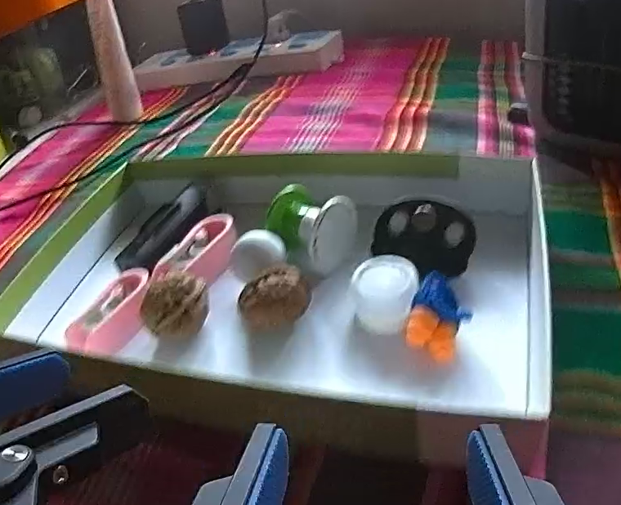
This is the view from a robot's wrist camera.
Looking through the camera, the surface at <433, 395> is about 171 mm away.
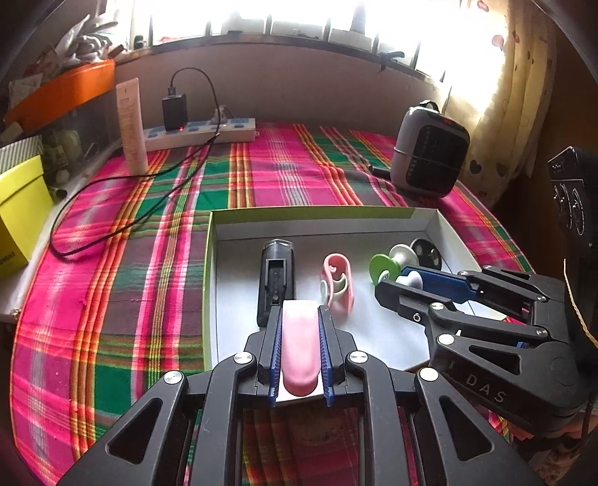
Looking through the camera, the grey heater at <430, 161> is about 268 mm away.
